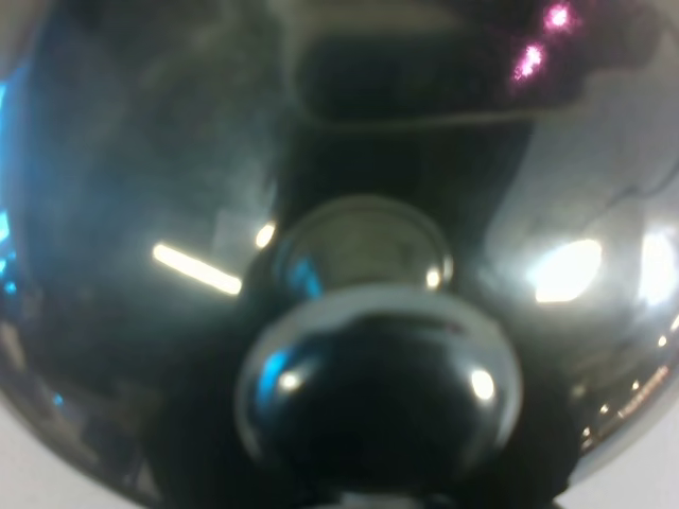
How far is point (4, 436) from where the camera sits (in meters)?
0.17

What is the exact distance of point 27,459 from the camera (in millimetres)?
171

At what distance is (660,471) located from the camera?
176 mm
